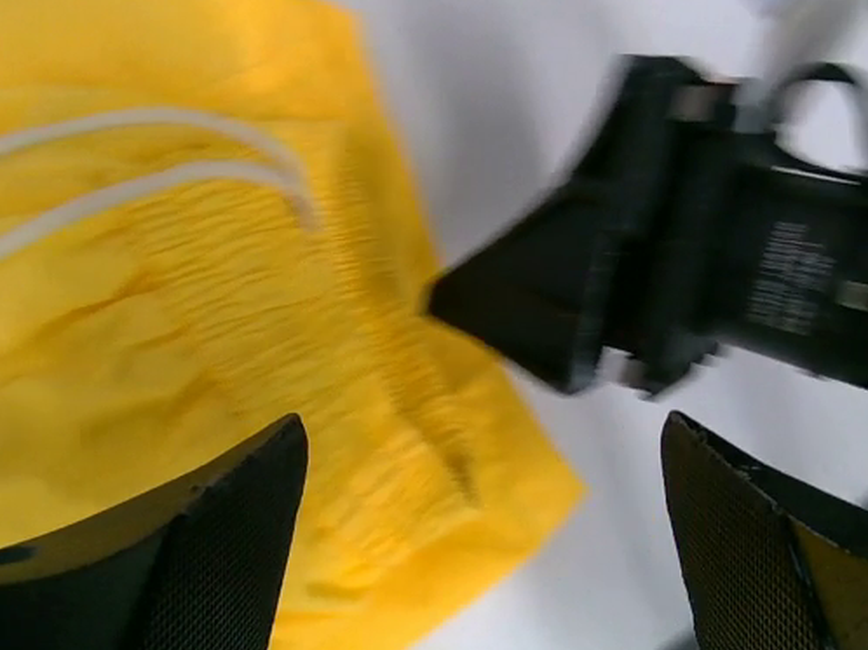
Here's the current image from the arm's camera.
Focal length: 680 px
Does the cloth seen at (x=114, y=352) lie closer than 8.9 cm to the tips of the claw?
No
